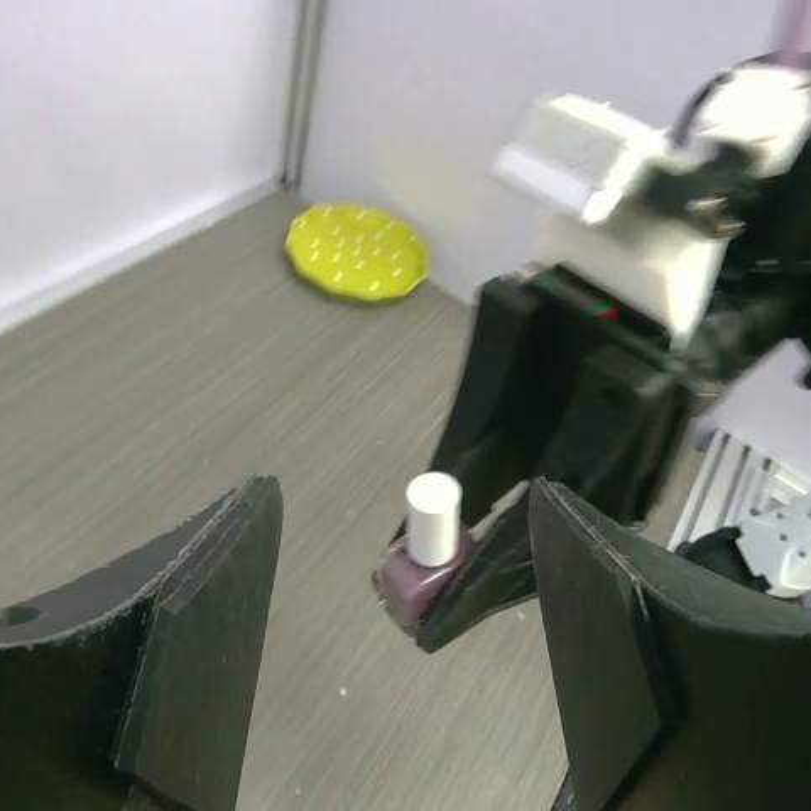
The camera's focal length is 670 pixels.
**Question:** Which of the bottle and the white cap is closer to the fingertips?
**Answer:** white cap

